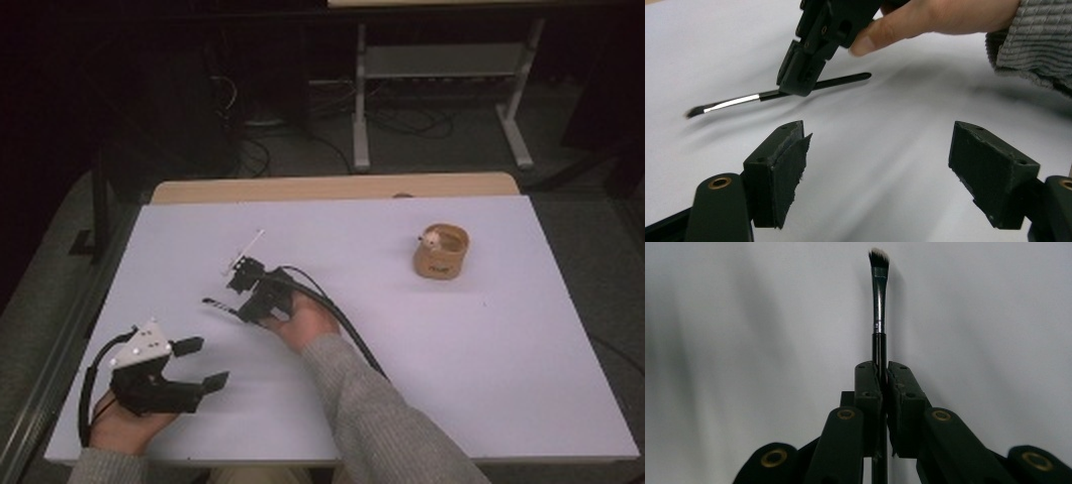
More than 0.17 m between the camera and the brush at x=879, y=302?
no
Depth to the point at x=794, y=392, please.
0.138 m
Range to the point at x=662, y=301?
0.171 m
